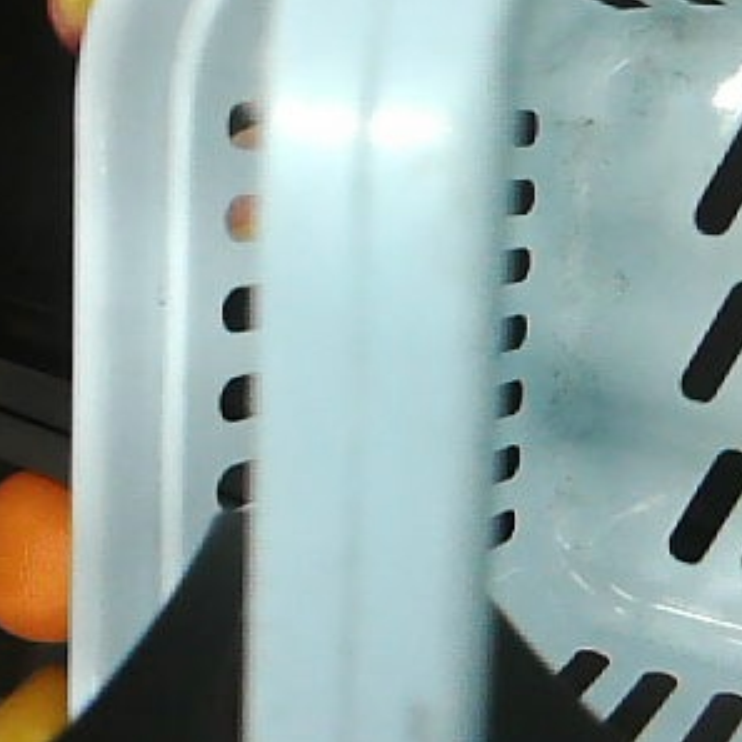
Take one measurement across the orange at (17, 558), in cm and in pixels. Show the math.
Actual span ~ 8.5 cm
Edge pixels: (17, 473), (17, 635)
Span in the image = 635 - 473 = 162 px
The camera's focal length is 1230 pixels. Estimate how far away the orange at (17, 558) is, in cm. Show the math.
Distance = focal length * actual span / span in the image = 1230 * 8.5 / 162 = 64.5 cm
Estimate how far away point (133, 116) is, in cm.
20.7
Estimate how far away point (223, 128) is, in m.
0.211
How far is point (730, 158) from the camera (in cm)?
28.9
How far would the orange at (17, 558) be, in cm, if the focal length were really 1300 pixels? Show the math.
Distance = focal length * actual span / span in the image = 1300 * 8.5 / 162 = 68.2 cm
